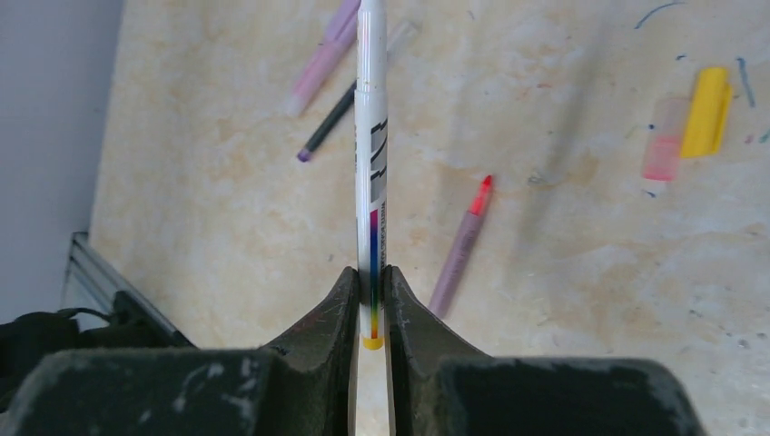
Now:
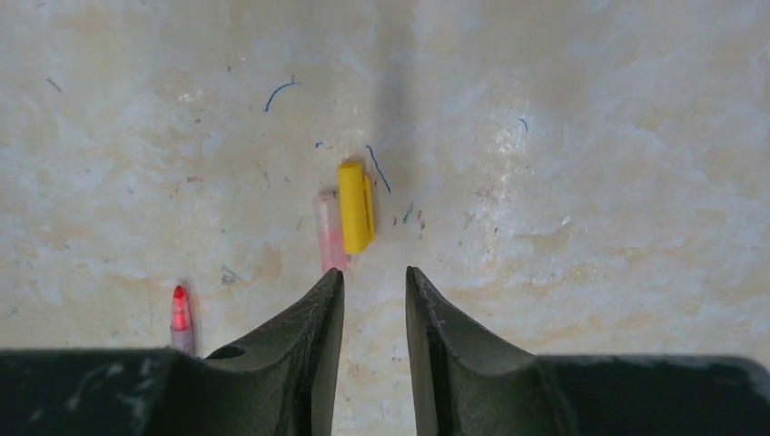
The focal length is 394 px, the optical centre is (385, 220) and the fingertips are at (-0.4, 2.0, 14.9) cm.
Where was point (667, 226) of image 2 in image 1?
out of view
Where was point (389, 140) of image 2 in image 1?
[766, 54]
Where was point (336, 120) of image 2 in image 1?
[709, 34]
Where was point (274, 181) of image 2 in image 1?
[620, 90]
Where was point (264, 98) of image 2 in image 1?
[639, 17]
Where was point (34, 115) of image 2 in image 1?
[446, 36]
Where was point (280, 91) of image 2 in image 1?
[658, 10]
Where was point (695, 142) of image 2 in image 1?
out of view
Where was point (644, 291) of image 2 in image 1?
out of view
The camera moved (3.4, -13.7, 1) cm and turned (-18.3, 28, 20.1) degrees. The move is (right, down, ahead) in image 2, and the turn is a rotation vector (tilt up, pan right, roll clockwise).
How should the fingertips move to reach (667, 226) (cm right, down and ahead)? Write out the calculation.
Same point in image 1: out of view, so can't triangulate
Depth ~ 18.1 cm
Right of the camera ~ 13.2 cm
Down from the camera ~ 0.3 cm
From the fingertips = (right, down, depth) - fingertips = (13.2, 0.3, 18.1) - (-0.4, 2.0, 14.9) = (13.6, -1.7, 3.2) cm
Is that point where the fingertips would close? no
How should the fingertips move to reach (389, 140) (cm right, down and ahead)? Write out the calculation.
Same point in image 1: (766, 54)
Lens distortion: small
With the camera's turn undone = (766, 54) rotated by (18.3, -28, -20.1) degrees = (455, -142)
Parallax in y = -142 - 140 = -282 px
Pixels from centre = -142 - 220 = -362 px
Depth = (focal length * move down - pixels from centre * move ahead) / parallax = (394 * (-13.7) - (-362) * 1) / (-282) = (-5397.8 - (-362)) / (-282) = -5035.8 / (-282) = 17.9 cm
Right of the camera = (x - centre x) * depth / focal length = (389 - 385) * 17.9 / 394 = 0.2 cm
Down from the camera = (y - centre y) * depth / focal length = (140 - 220) * 17.9 / 394 = -3.6 cm
From the fingertips = (right, down, depth) - fingertips = (0.2, -3.6, 17.9) - (-0.4, 2.0, 14.9) = (0.6, -5.6, 3.0) cm
Is that point where the fingertips would close? no
